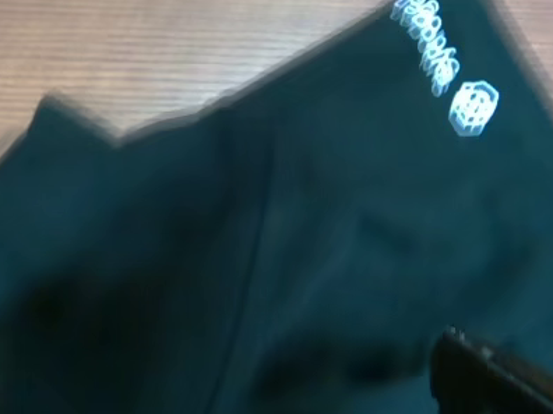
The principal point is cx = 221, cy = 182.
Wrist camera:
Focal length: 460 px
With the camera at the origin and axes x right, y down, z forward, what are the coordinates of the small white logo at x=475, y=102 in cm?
(12.2, -3.8, 21.7)

